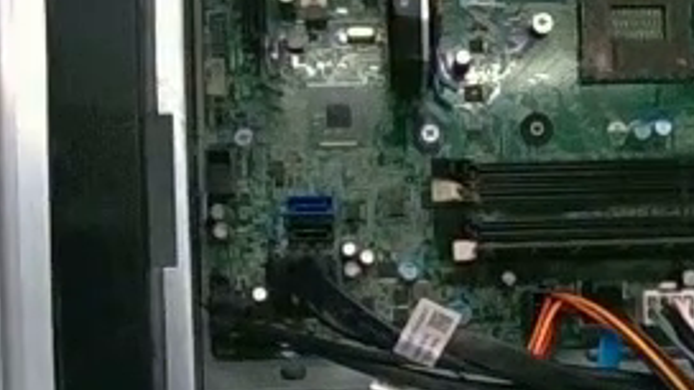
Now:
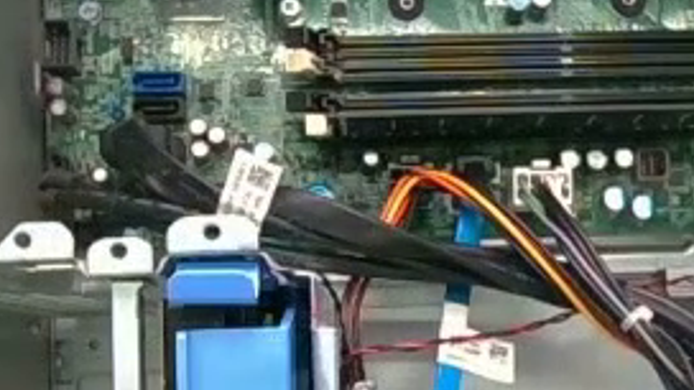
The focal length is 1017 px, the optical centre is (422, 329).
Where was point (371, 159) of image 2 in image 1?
[509, 278]
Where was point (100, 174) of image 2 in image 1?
[260, 294]
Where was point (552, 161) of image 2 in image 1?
[677, 282]
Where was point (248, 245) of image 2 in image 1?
out of view
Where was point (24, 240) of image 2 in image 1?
out of view
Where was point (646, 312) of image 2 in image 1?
out of view
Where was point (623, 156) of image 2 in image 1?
out of view
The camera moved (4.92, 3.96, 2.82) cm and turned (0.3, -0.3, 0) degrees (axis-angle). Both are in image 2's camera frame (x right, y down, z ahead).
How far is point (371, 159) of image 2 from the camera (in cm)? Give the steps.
Match in image 1: (509, 278)
Lens distortion: small
With the camera's turn undone = (509, 278) rotated by (-0.3, 0.3, 0) degrees = (514, 283)
Disparity in x = 514 − 371 = 143 px
Pixels from centre = 514 − 422 = 92 px
Depth = (focal length × move right − pixels from centre × move ahead) / disparity = (1017 × 4.92 − 92 × 2.82) / 143 = (5003.64 − 259.44) / 143 = 4744.2 / 143 = 33.2 cm
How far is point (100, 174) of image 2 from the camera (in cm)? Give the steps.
Match in image 1: (260, 294)
Lens distortion: small
With the camera's turn undone = (260, 294) rotated by (-0.3, 0.3, 0) degrees = (265, 299)
Disparity in x = 265 − 100 = 165 px
Pixels from centre = 265 − 422 = -157 px
Depth = (focal length × move right − pixels from centre × move ahead) / disparity = (1017 × 4.92 − (-157) × 2.82) / 165 = (5003.64 − (-442.74)) / 165 = 5446.38 / 165 = 33.0 cm
